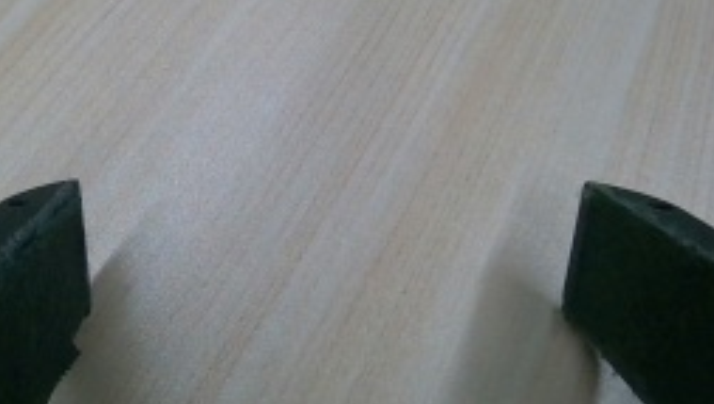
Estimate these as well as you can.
**What's the distance from my viewpoint to the surface at (60, 250)?**
Around 7.6 cm.

**What's the depth of the surface at (283, 168) in this frame?**
11.6 cm.

**Check if the surface at (18, 21) is closer to camera than the surface at (170, 309). Reply YES or NO.**
NO

**Depth to the surface at (173, 179), please.**
Roughly 11.2 cm.

**Based on this photo, what's the distance between the surface at (173, 179) and the surface at (283, 168)?**
Roughly 2.1 cm.

**Checking: how far is the surface at (40, 32) from my camera right now?**
Around 12.3 cm.

**The surface at (557, 323) — depth?**
Close to 11.0 cm.

